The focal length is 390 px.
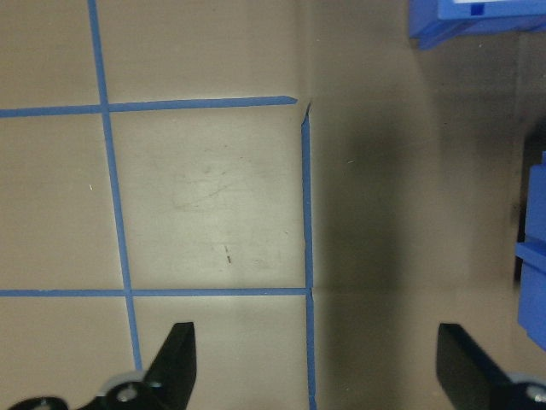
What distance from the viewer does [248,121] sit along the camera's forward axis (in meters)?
0.467

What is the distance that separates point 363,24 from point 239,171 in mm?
217

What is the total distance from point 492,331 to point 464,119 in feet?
0.882

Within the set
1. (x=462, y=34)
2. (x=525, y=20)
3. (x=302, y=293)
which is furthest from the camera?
(x=302, y=293)

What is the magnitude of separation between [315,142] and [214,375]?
34.0 cm

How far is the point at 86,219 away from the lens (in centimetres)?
50.5

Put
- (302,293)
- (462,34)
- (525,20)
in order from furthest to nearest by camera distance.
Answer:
(302,293) > (462,34) > (525,20)

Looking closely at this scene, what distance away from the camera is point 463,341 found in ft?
0.405

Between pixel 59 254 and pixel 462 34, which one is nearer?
pixel 462 34

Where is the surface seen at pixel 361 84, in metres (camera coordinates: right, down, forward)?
(0.097, -0.137, 0.450)

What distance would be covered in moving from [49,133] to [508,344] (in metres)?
0.631

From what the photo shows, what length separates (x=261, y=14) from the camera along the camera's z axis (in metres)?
0.442

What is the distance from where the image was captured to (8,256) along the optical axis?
0.523 m

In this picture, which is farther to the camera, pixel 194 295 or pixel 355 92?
pixel 194 295

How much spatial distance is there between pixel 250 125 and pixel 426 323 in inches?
13.05

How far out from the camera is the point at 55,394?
56.3 cm

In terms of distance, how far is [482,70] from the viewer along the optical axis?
439 mm

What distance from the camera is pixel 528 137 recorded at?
17.67 inches

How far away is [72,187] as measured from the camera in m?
0.497

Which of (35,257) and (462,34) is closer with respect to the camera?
(462,34)

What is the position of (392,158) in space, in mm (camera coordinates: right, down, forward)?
(137, -55, 464)

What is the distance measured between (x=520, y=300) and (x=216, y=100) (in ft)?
1.365

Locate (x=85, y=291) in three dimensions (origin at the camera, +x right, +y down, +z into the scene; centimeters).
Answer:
(-25.5, 11.5, 52.6)
